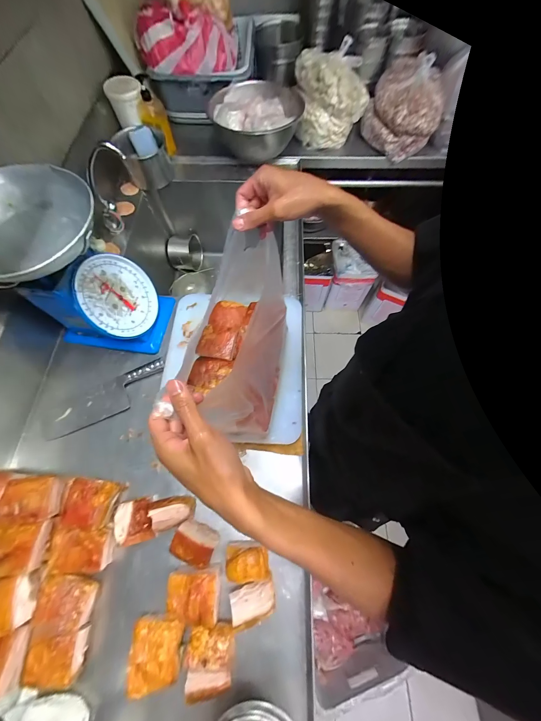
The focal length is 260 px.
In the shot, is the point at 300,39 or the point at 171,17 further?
the point at 300,39

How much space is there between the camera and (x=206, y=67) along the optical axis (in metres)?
0.887

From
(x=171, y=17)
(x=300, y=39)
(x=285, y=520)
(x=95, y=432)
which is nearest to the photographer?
(x=285, y=520)

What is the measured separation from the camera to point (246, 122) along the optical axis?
852mm

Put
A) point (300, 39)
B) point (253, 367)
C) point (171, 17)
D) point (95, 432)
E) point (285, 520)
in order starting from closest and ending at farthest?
point (285, 520) → point (253, 367) → point (95, 432) → point (171, 17) → point (300, 39)

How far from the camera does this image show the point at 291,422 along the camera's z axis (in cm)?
59.4

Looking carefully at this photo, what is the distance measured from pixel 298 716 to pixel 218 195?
138.0 centimetres

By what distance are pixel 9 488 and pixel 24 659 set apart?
269mm

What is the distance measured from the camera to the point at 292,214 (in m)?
0.342

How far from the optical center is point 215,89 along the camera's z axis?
94.2 cm

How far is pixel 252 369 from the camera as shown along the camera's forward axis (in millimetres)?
442

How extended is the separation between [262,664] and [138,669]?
212 mm

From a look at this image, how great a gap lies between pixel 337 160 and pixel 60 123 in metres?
0.960

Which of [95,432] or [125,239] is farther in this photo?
[125,239]

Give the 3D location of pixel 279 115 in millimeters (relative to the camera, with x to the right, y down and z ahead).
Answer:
(30, -848, 890)

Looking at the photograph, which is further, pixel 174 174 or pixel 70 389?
pixel 174 174

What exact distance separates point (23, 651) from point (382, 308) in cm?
167.1

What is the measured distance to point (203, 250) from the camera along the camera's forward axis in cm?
121.4

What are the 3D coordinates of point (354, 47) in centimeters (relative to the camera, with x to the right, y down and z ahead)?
(28.8, -107.0, 87.8)

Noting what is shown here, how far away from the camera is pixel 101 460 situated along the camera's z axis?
58.8 cm

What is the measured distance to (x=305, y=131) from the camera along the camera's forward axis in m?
0.932

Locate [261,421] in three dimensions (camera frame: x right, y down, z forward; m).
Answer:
(-0.017, 0.115, 0.484)

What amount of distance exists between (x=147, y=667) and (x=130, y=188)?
1.261 meters
